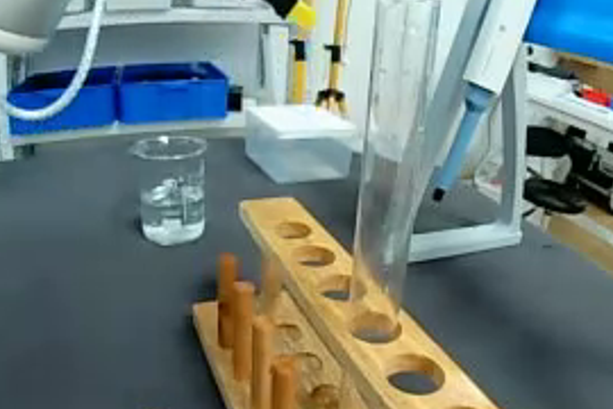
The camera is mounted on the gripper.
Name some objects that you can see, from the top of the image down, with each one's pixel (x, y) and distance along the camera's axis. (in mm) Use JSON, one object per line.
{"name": "blue plastic bin", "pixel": [146, 92], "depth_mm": 1534}
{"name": "blue plastic bin", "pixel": [94, 105], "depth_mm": 1486}
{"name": "white storage bin", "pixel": [289, 144], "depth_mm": 538}
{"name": "glass beaker", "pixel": [171, 169], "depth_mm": 371}
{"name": "black office chair", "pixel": [546, 196], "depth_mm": 1947}

